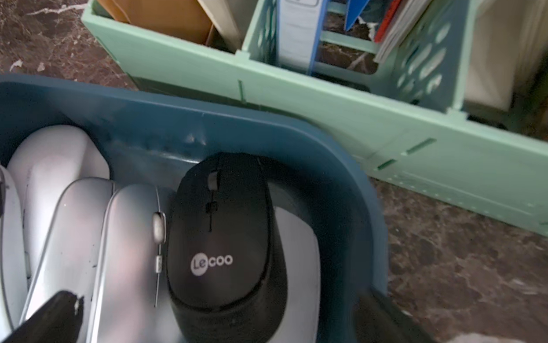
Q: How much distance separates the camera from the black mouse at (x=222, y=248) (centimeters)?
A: 13.5
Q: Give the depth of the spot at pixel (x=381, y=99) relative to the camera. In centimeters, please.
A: 11.9
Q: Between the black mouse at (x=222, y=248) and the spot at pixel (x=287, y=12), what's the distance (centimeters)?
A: 9.9
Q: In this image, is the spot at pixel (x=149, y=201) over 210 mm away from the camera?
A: nope
